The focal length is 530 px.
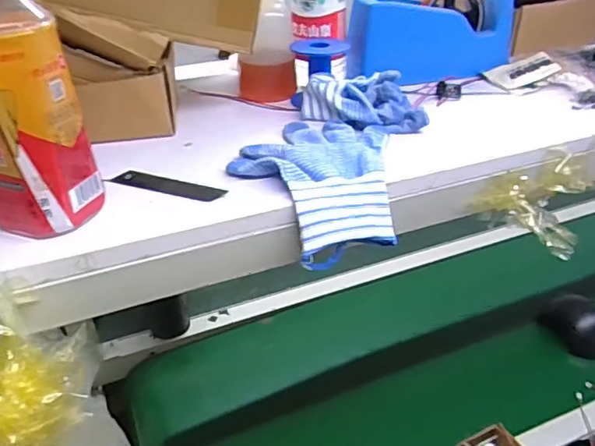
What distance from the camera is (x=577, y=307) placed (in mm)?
932

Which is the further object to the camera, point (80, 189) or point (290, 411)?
point (290, 411)

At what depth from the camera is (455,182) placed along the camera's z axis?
18.12 inches

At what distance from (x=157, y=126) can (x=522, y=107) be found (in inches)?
15.18

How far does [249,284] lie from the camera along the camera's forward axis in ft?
3.477

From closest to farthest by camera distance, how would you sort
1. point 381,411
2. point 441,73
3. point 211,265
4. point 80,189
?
point 80,189 → point 211,265 → point 441,73 → point 381,411

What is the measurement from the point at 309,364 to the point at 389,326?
0.582 ft

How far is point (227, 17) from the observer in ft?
1.569

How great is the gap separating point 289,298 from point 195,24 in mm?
671

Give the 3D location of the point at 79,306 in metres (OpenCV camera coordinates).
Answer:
(-0.160, 0.061, 0.392)

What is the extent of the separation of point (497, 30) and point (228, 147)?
37.7 centimetres

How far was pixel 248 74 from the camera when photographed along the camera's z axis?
595 mm

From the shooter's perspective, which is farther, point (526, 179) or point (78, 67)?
point (526, 179)

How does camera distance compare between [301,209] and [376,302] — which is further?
[376,302]

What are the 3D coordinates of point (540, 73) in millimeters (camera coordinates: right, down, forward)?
(286, -175, 626)

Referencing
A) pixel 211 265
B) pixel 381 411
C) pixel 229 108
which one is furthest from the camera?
pixel 381 411

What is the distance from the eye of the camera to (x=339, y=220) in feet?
1.374

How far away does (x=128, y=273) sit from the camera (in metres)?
0.410

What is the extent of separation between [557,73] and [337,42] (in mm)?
264

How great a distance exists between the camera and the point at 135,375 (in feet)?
3.218

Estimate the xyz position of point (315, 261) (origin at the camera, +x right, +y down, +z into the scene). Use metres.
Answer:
(0.014, 0.030, 0.414)

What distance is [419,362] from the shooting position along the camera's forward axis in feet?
2.845

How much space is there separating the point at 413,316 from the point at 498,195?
599mm
